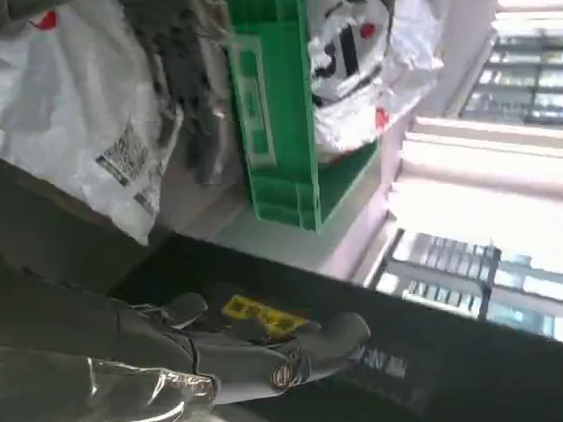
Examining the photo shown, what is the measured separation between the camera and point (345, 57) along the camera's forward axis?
1.678 feet

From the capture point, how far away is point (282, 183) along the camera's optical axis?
60.5cm

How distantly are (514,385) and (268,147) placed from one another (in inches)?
15.86

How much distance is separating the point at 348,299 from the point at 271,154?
28.8 cm

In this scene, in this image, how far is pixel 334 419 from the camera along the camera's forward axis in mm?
279

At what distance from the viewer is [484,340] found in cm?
31.6

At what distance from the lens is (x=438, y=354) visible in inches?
12.22

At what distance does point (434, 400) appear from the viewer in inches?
11.11

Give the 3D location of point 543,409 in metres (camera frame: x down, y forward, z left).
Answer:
(0.124, 0.272, -0.163)

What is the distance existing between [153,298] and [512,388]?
0.292 meters

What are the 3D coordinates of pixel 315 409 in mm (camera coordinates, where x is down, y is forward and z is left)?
(134, 285, -22)

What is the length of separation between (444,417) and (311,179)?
36.0 centimetres

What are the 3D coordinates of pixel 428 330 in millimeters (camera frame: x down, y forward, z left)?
(91, 330, -112)

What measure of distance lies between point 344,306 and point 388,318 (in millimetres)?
37

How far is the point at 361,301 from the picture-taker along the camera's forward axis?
360 mm

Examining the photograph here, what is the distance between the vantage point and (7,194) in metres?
0.295

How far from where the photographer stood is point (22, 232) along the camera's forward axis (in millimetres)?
311
